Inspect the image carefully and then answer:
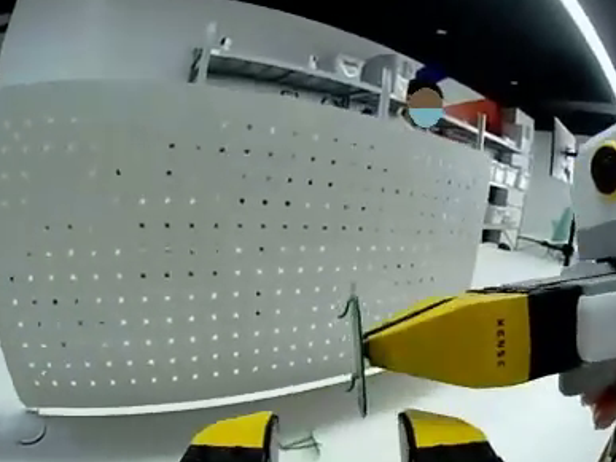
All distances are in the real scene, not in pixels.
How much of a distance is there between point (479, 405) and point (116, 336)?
0.493 m

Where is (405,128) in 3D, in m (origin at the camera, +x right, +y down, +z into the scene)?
(0.126, -0.137, 0.418)

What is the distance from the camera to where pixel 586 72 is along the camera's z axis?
105.38 inches

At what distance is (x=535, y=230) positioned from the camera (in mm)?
4173

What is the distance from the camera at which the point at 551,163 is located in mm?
1581

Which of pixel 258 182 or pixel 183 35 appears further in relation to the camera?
pixel 183 35

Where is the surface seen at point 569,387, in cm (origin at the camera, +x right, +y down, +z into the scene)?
(8.8, 5.2, 7.9)

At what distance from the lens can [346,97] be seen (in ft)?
10.211

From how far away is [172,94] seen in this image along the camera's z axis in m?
0.291

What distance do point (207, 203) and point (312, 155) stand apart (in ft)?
0.413

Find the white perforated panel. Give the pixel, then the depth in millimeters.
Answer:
(220, 254), 347 millimeters

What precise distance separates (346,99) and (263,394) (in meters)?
3.188

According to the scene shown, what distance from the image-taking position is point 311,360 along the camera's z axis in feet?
1.416

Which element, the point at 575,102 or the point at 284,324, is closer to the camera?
the point at 284,324

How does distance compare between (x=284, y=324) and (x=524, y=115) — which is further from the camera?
(x=524, y=115)

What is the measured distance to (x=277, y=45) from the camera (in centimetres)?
272.6

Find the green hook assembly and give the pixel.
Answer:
(358, 356)

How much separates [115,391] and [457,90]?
4556 millimetres

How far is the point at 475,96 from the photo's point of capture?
13.088ft
